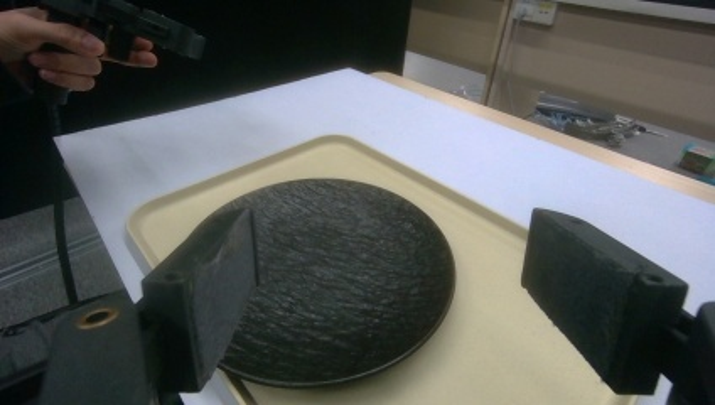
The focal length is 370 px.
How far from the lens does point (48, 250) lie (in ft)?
3.95

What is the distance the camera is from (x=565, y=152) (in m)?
0.48

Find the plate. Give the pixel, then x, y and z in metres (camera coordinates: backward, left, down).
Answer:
[338,270], at (-0.292, 0.015, 0.055)

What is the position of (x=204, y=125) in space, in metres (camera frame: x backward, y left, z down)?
(-0.509, 0.211, -0.106)

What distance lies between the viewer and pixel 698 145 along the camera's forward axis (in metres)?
1.88

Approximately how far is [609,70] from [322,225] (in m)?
1.50

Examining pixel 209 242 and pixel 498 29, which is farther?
pixel 498 29

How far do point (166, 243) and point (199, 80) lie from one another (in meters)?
0.63

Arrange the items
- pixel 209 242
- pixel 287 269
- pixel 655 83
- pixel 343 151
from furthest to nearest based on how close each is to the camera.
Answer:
pixel 655 83
pixel 343 151
pixel 287 269
pixel 209 242

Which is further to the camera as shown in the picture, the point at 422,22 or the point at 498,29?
the point at 422,22

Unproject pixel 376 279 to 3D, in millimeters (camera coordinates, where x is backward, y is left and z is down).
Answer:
(-279, -15, 59)

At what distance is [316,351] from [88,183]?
33.0 centimetres

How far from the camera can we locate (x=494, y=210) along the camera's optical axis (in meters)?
0.38

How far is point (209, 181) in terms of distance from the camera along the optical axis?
1.265ft

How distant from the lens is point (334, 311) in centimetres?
25.7

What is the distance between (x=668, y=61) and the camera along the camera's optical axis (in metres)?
1.22

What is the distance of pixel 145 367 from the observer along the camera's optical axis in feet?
0.15

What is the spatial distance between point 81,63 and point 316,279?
294mm
